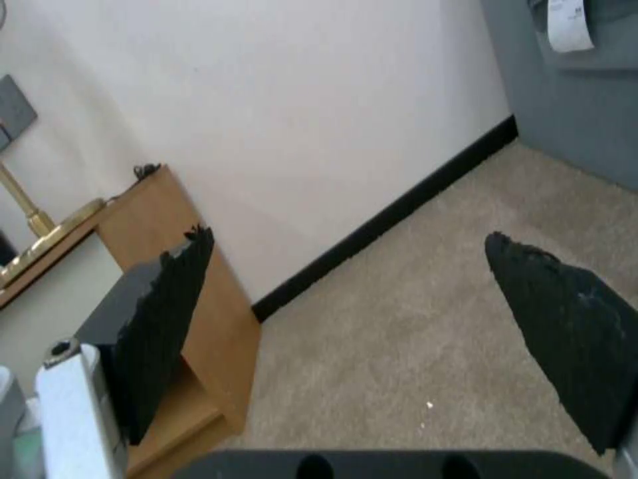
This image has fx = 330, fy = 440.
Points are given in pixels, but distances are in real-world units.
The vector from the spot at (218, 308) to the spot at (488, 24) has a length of 32.7 in.
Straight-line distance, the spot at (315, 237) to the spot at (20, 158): 31.5 in.
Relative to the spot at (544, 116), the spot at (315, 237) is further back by 10.2 in.
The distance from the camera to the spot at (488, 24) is 30.0 in.
